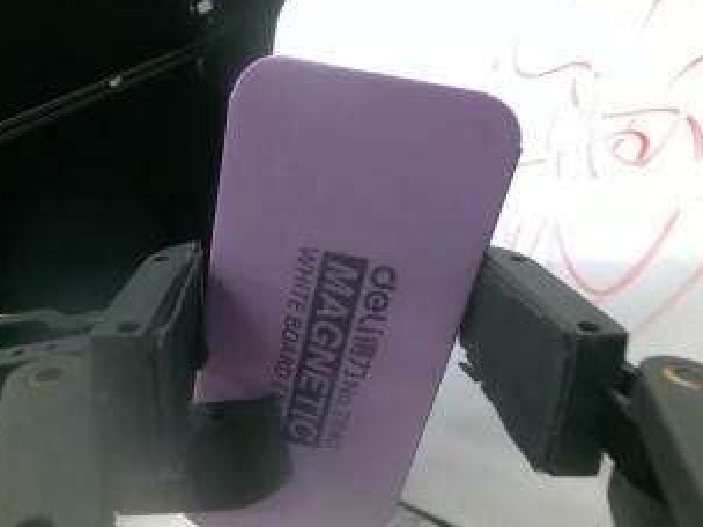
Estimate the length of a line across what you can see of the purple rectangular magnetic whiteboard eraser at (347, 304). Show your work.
True size ≈ 4.5 cm
Opposite edges: (208, 287), (458, 319)
Size in pixels = √((458 − 208)² + (319 − 287)²) = 252 px
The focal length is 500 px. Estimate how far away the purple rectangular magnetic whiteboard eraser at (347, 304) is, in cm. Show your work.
Distance = focal length × true size ÷ size in pixels = 500 × 4.5 ÷ 252 = 8.9 cm
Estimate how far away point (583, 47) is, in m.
0.180
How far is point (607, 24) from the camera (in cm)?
17.4
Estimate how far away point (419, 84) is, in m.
0.079
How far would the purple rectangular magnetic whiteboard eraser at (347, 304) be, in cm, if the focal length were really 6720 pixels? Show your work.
Distance = focal length × true size ÷ size in pixels = 6720 × 4.5 ÷ 252 = 120.0 cm
